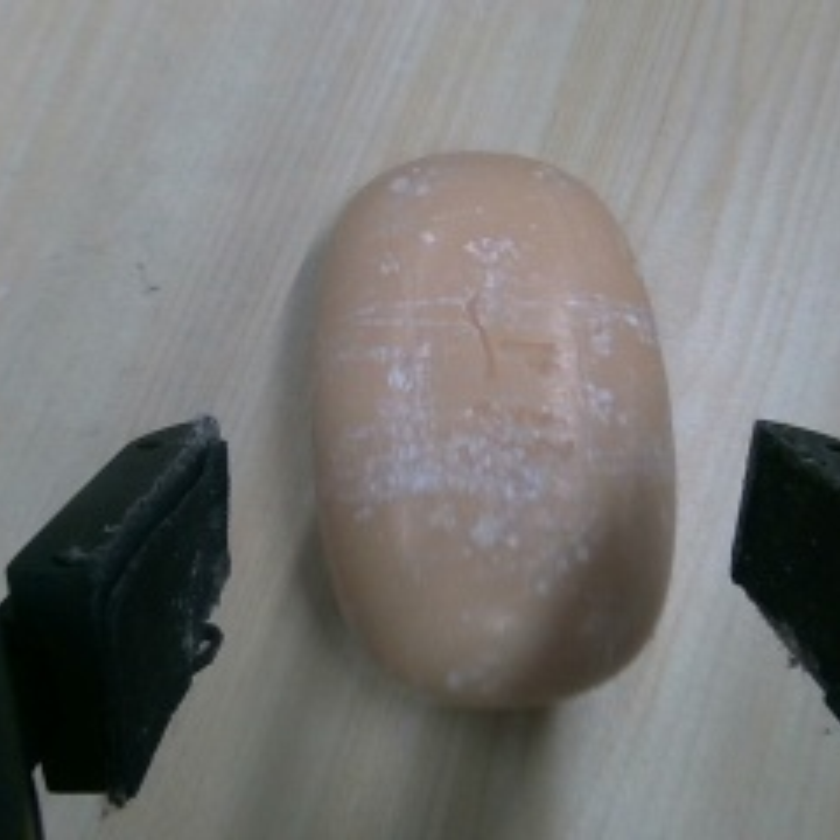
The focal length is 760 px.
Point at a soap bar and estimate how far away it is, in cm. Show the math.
Pixel: (495, 442)
Opposite edges: (486, 154), (501, 703)
Size in pixels = √((501 − 486)² + (703 − 154)²) = 549 px
Actual size ≈ 8.9 cm
Depth = focal length × actual size ÷ size in pixels = 760 × 8.9 ÷ 549 = 12.3 cm
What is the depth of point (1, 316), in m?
0.139
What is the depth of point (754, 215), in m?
0.156
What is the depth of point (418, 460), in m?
0.113
